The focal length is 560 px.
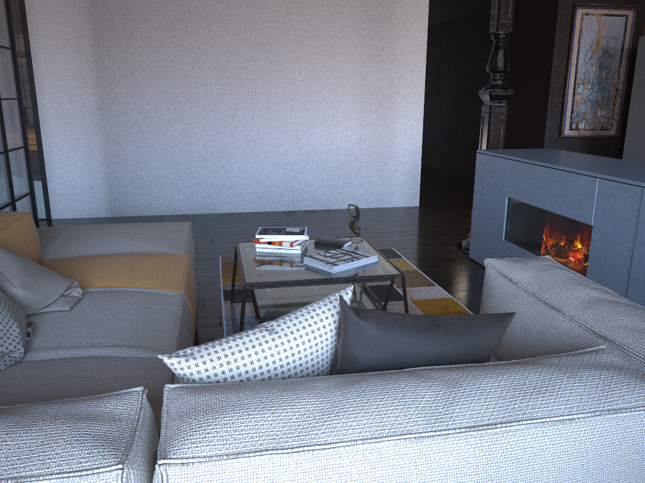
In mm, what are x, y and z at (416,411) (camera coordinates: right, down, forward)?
(176, 311, 1042)

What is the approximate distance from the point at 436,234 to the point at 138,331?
3570 mm

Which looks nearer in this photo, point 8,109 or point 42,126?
point 8,109

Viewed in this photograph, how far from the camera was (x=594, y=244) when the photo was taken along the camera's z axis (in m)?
2.90

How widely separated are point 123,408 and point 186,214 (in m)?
5.05

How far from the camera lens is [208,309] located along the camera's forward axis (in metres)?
3.30

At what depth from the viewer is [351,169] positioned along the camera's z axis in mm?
6169

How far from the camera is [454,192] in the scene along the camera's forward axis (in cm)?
734

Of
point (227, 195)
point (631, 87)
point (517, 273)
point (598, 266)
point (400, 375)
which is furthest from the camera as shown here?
point (631, 87)

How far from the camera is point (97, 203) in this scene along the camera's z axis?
18.8 ft

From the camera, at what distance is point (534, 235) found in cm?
347

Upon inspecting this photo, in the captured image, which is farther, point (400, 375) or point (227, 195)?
point (227, 195)

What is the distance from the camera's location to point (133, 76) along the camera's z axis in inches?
217

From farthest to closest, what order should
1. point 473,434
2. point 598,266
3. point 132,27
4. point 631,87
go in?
point 631,87 → point 132,27 → point 598,266 → point 473,434

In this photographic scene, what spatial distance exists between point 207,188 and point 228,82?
1116mm

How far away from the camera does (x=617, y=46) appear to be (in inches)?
250

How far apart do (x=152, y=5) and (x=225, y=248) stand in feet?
8.53

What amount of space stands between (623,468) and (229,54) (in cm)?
535

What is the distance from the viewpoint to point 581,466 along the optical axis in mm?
1048

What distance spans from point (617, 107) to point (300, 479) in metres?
6.89

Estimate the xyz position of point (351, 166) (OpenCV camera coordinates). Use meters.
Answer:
(0.32, -0.87, 6.16)

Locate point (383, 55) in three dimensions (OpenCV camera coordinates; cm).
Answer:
(64, -202, 592)
